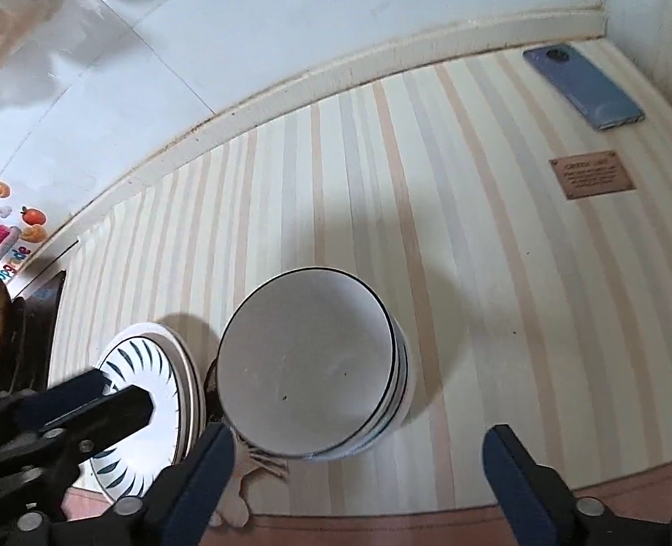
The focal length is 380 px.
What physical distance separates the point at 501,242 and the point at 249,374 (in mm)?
219

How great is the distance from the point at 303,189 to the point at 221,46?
218 mm

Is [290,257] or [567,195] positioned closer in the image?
[567,195]

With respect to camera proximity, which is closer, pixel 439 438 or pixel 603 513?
pixel 603 513

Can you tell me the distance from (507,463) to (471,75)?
43.5 cm

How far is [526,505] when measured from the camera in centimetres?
6.6

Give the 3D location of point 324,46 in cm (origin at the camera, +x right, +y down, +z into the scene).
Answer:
(-1.8, -28.3, 40.9)

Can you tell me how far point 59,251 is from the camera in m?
0.660

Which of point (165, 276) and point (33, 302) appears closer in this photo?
point (165, 276)

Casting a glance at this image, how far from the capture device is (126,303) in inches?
18.53

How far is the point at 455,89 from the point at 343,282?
0.988 feet

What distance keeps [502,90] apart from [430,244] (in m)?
0.215

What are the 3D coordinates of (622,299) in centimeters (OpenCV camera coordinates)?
(21.6, 1.2, 22.8)

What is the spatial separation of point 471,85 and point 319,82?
0.187 m

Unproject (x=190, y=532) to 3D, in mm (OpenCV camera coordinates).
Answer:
(-34, 56, 65)

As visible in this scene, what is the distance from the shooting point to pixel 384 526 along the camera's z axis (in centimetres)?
23.2

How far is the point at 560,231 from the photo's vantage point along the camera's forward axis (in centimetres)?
27.2

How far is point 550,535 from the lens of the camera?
5.4cm

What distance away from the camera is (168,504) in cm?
6.3

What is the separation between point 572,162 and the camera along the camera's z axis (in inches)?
11.49

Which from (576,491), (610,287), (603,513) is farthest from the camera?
(610,287)

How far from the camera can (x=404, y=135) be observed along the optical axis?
0.383m

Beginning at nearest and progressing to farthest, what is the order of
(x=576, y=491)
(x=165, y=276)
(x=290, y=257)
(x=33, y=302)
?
(x=576, y=491) → (x=290, y=257) → (x=165, y=276) → (x=33, y=302)
